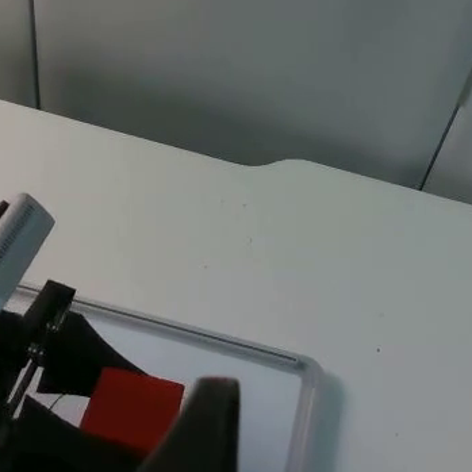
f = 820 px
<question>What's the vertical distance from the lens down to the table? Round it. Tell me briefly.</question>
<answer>It's 54cm up.</answer>
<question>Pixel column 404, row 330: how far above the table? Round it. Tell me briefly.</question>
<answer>Its height is 0cm.</answer>
